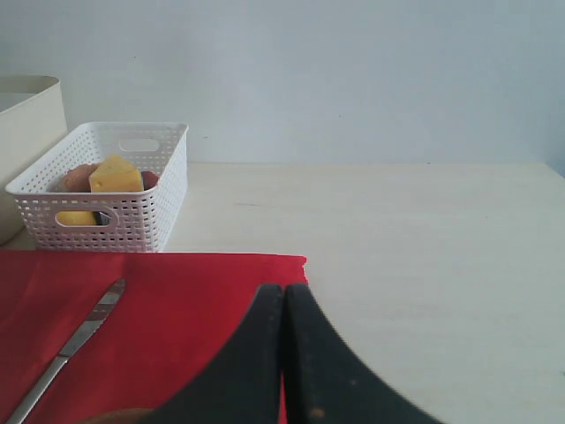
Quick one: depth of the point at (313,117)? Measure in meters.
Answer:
0.671
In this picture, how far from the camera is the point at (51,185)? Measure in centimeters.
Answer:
50.8
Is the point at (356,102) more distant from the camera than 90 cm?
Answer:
no
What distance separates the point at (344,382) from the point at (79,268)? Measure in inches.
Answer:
16.7
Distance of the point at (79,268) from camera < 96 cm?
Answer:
yes
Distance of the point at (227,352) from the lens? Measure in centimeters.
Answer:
8.1
